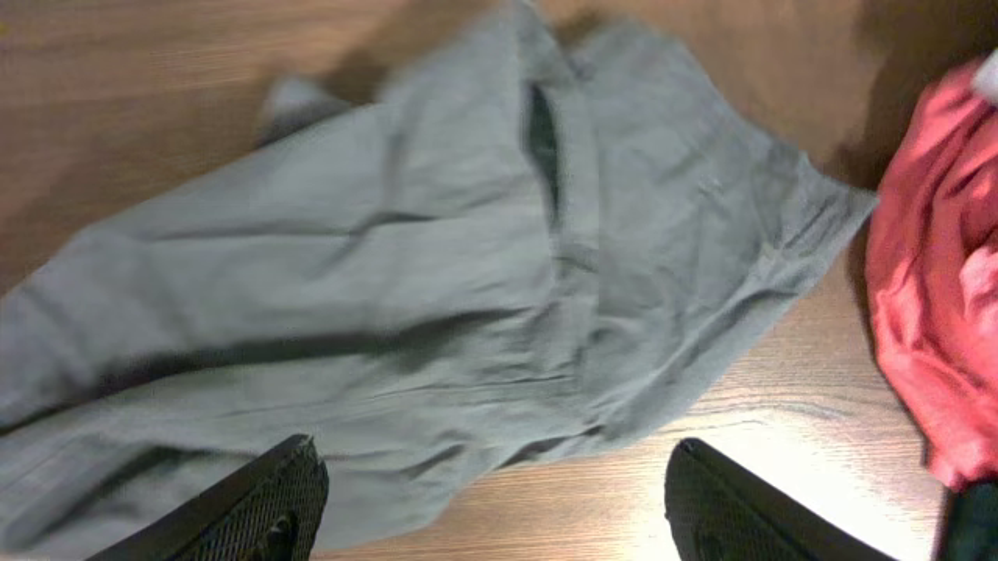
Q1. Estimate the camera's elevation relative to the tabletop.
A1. 35.0cm

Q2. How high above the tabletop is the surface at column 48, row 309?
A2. 5.6cm

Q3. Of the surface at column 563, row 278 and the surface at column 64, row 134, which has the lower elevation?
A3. The surface at column 64, row 134

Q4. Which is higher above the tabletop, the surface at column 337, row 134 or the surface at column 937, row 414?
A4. The surface at column 337, row 134

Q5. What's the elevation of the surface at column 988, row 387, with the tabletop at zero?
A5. 3.6cm

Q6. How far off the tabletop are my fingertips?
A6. 25.5cm

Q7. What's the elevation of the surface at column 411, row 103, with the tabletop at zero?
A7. 4.5cm

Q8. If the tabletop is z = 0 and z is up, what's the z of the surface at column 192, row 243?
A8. 5.2cm

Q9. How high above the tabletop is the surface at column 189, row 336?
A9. 4.9cm

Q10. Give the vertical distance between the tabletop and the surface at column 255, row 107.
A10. 0.0cm

